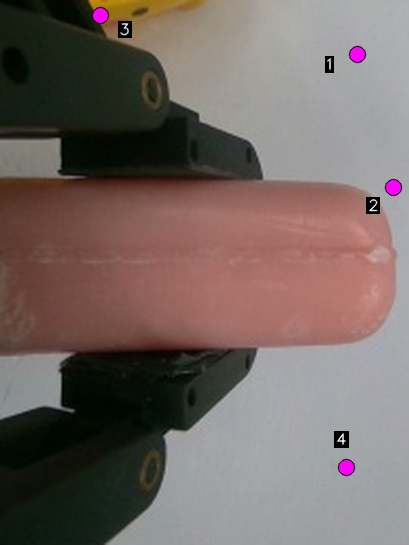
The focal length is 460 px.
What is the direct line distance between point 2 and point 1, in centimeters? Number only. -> 7
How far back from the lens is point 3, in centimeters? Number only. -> 13
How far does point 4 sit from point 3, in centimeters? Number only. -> 23
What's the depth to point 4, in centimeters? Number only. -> 24
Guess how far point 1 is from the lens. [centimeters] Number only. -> 22
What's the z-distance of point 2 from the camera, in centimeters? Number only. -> 23
